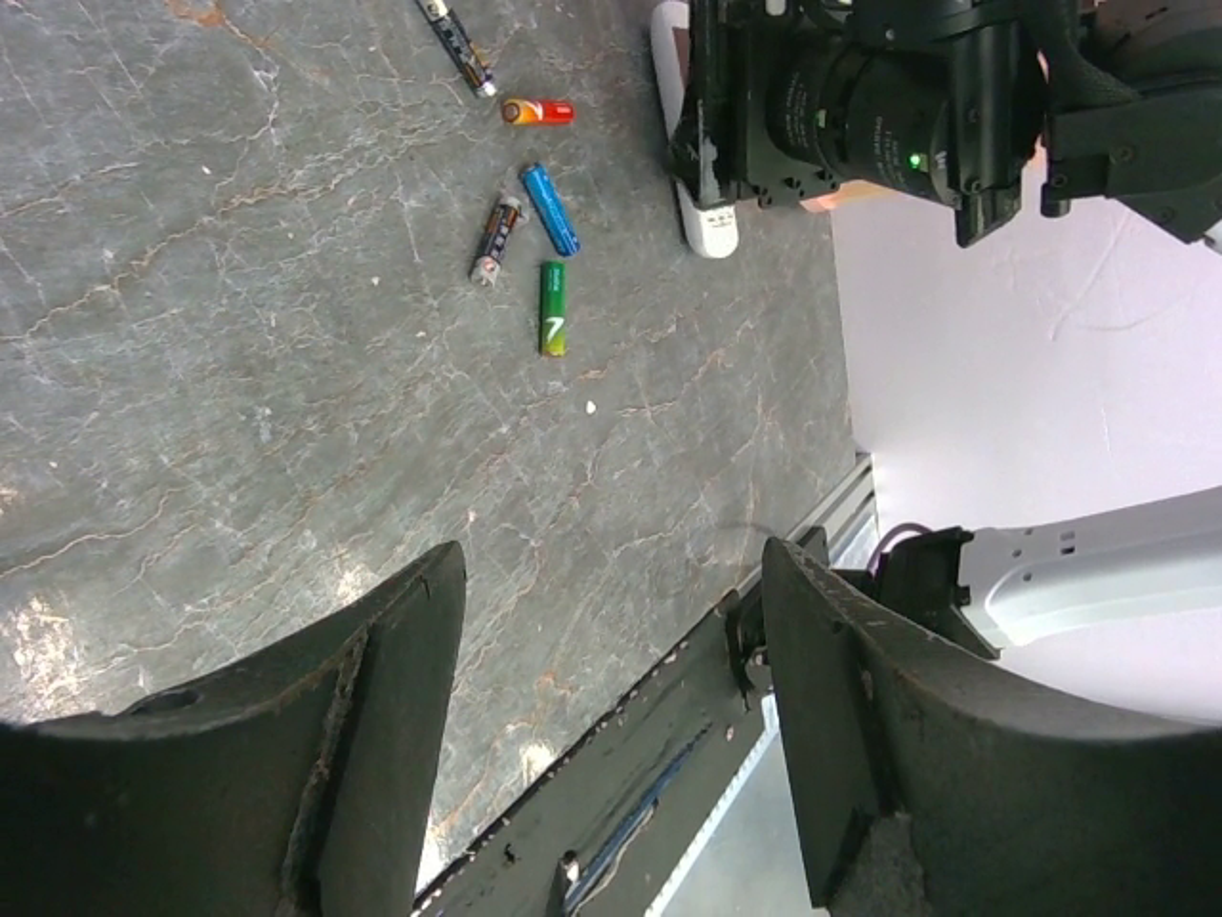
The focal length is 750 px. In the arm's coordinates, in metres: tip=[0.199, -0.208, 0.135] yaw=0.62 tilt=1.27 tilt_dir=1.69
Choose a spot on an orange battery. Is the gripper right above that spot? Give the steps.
Orange battery: at (520, 113)
Spot straight below the gripper: (245, 557)
Offset right in the image ~ 0.102 m
Offset up in the image ~ 0.188 m
Image right, in the arm's axes = (cos(yaw), sin(yaw)) = (cos(0.62), sin(0.62)) = (0.814, 0.581)
Image up, in the arm's axes = (-sin(yaw), cos(yaw)) = (-0.581, 0.814)
Move = offset right * image right + offset up * image up = 0.102 * (0.814, 0.581) + 0.188 * (-0.581, 0.814) = (-0.026, 0.212) m
Goal = tip + move = (0.199, -0.208) + (-0.026, 0.212) = (0.173, 0.004) m
Distance to move = sqrt((-0.026)**2 + 0.212**2) = 0.214 m
Lined up (within 0.02 m)? 0.214 >= 0.02, so no
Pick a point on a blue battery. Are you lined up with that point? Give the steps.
Blue battery: at (545, 199)
Spot straight below the gripper: (245, 557)
Offset right in the image ~ 0.124 m
Offset up in the image ~ 0.158 m
Image right, in the arm's axes = (cos(yaw), sin(yaw)) = (cos(0.62), sin(0.62)) = (0.814, 0.581)
Image up, in the arm's axes = (-sin(yaw), cos(yaw)) = (-0.581, 0.814)
Move = offset right * image right + offset up * image up = 0.124 * (0.814, 0.581) + 0.158 * (-0.581, 0.814) = (0.009, 0.201) m
Goal = tip + move = (0.199, -0.208) + (0.009, 0.201) = (0.208, -0.007) m
Distance to move = sqrt(0.009**2 + 0.201**2) = 0.201 m
Lined up (within 0.02 m)? 0.201 >= 0.02, so no
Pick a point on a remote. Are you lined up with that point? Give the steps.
Remote: at (711, 230)
Spot straight below the gripper: (245, 557)
Offset right in the image ~ 0.273 m
Offset up in the image ~ 0.196 m
Image right, in the arm's axes = (cos(yaw), sin(yaw)) = (cos(0.62), sin(0.62)) = (0.814, 0.581)
Image up, in the arm's axes = (-sin(yaw), cos(yaw)) = (-0.581, 0.814)
Move = offset right * image right + offset up * image up = 0.273 * (0.814, 0.581) + 0.196 * (-0.581, 0.814) = (0.108, 0.318) m
Goal = tip + move = (0.199, -0.208) + (0.108, 0.318) = (0.307, 0.110) m
Distance to move = sqrt(0.108**2 + 0.318**2) = 0.336 m
Lined up (within 0.02 m)? 0.336 >= 0.02, so no
